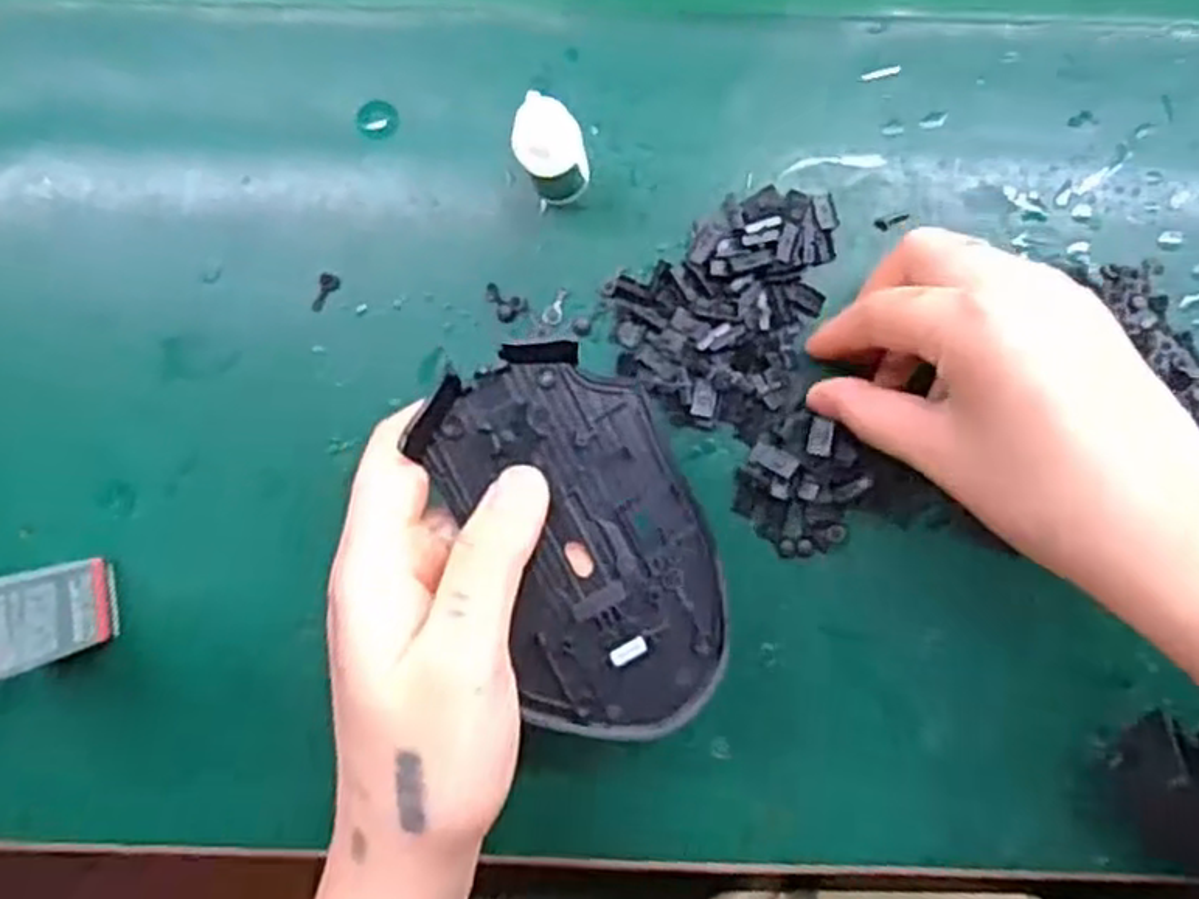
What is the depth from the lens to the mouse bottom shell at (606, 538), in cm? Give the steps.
Opposite edges: (504, 345), (679, 730)
True size across the line of sight ≈ 12.3 cm
Size in pixels = √((679 − 504)² + (730 − 345)²) = 423 px
Focal length ≈ 1010 px
Depth = focal length × true size / size in pixels = 1010 × 12.3 / 423 = 29.4 cm
